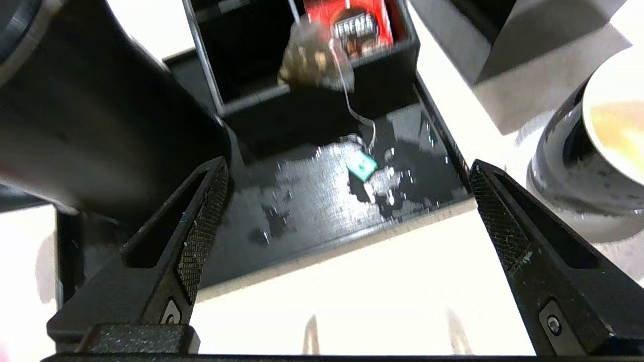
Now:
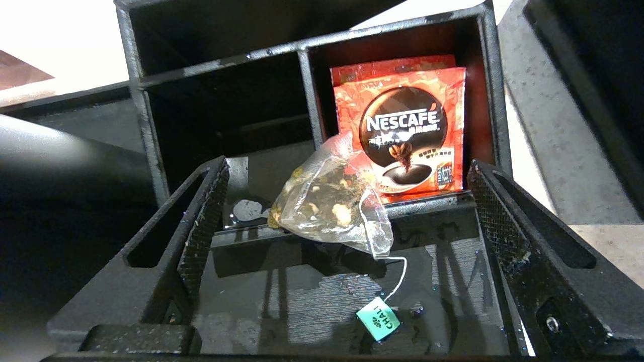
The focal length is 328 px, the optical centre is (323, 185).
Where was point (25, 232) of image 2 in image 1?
[146, 70]
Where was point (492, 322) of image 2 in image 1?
[440, 154]
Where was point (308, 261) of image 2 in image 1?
[307, 140]
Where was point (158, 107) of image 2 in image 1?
[202, 32]
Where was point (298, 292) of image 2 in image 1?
[304, 160]
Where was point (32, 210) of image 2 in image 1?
[147, 62]
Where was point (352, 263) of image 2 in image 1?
[337, 135]
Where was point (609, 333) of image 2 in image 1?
on the gripper
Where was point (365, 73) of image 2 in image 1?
[324, 0]
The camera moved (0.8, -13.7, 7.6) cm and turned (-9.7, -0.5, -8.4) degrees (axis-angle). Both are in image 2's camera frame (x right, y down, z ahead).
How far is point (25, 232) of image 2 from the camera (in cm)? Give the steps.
In image 1: (146, 70)
Lens distortion: small
Without the rotation = (146, 70) rotated by (9.7, 0.5, 8.4) degrees = (159, -24)
Disparity in y = -24 - 232 = -256 px
Pixels from centre = -24 - 185 = -209 px
Depth = (focal length * move down - pixels from centre * move ahead) / disparity = (328 * (-13.7) - (-209) * 7.6) / (-256) = (-4493.6 - (-1588.4)) / (-256) = -2905.2 / (-256) = 11.3 cm
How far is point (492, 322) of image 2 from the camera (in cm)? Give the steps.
In image 1: (440, 154)
Lens distortion: small
Without the rotation = (440, 154) rotated by (9.7, 0.5, 8.4) degrees = (454, 115)
Disparity in y = 115 - 322 = -207 px
Pixels from centre = 115 - 185 = -70 px
Depth = (focal length * move down - pixels from centre * move ahead) / disparity = (328 * (-13.7) - (-70) * 7.6) / (-207) = (-4493.6 - (-532)) / (-207) = -3961.6 / (-207) = 19.1 cm
